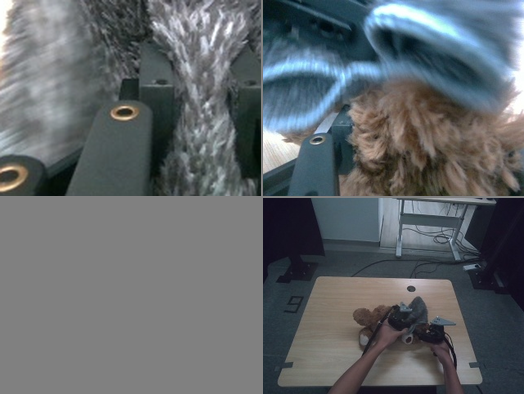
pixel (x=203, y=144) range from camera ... 3 inches
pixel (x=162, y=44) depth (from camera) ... 4 inches
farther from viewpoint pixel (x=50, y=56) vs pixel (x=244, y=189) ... pixel (x=50, y=56)
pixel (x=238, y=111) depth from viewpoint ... 3 inches
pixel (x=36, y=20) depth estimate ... 4 inches
